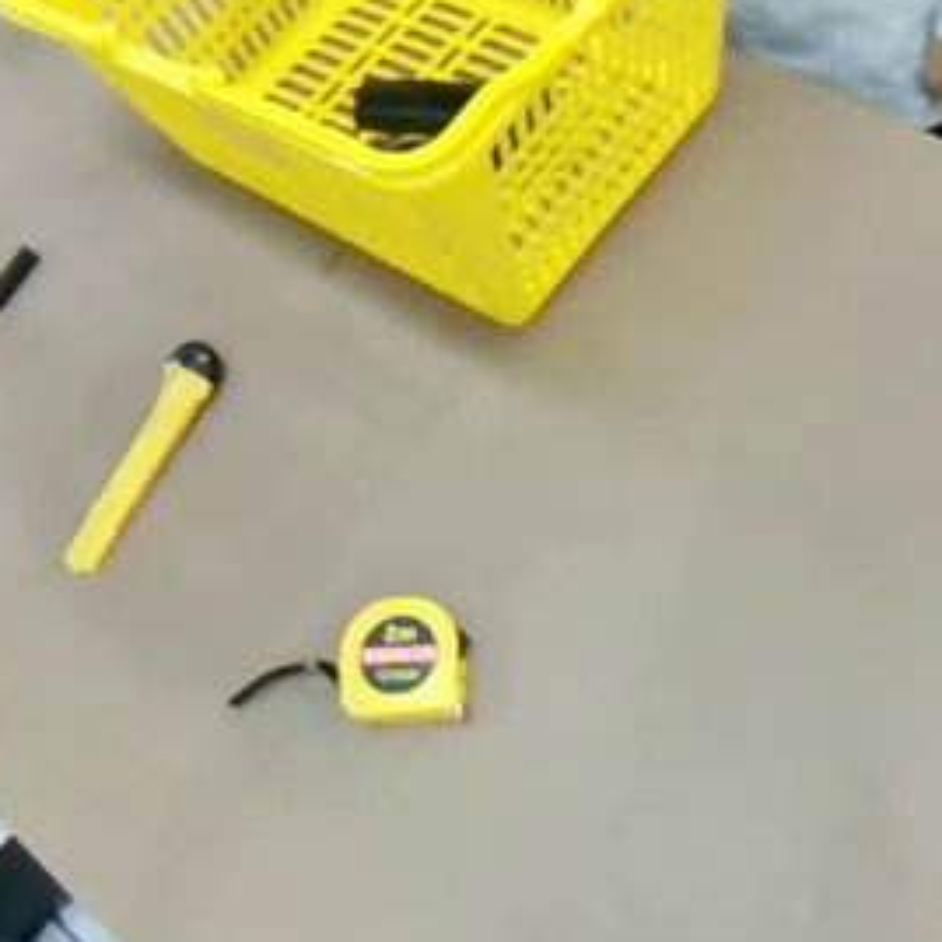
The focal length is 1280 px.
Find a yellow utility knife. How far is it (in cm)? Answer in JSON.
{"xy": [194, 372], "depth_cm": 67.7}
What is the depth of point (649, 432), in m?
0.623
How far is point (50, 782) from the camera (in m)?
0.634
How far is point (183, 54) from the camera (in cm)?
70.0
